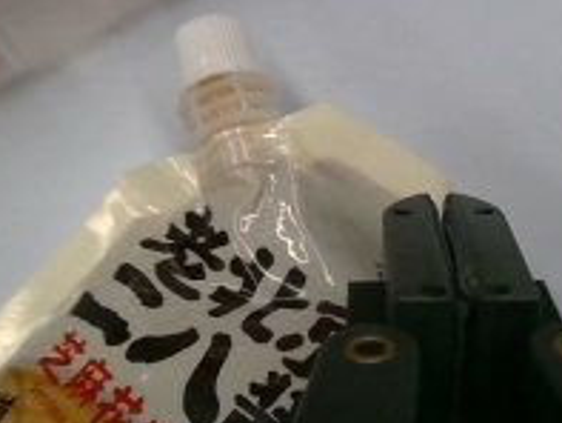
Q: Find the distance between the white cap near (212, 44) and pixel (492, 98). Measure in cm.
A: 7.1cm or so.
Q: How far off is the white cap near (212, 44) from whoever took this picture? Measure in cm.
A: Roughly 13.9cm from the viewpoint.
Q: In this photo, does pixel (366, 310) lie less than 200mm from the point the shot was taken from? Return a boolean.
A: True
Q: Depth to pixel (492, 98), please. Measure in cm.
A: Approximately 15.4cm.
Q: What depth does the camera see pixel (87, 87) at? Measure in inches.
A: 6.9in from the camera.
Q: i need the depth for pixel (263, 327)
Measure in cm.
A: Maybe 10.0cm.
